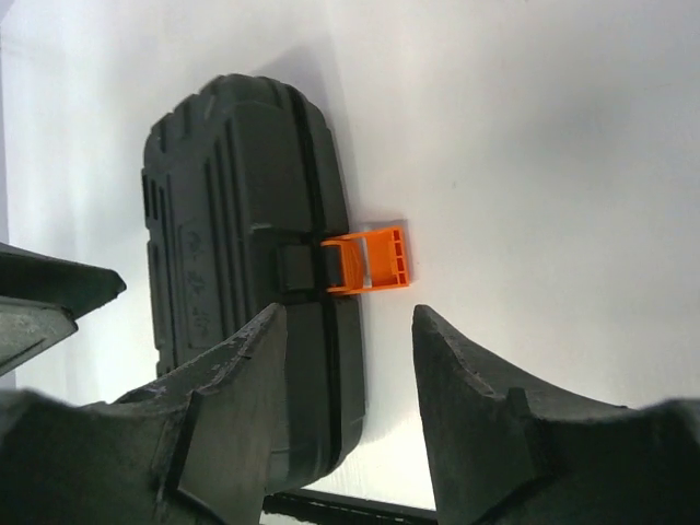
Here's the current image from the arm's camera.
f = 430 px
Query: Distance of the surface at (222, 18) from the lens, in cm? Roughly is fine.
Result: 36 cm
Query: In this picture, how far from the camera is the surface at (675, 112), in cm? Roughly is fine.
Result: 18 cm
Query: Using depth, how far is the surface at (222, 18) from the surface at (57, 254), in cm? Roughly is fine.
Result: 40 cm
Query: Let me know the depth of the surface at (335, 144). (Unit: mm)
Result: 288 mm
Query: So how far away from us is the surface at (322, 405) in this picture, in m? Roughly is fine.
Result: 0.24 m
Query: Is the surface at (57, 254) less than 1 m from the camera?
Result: yes
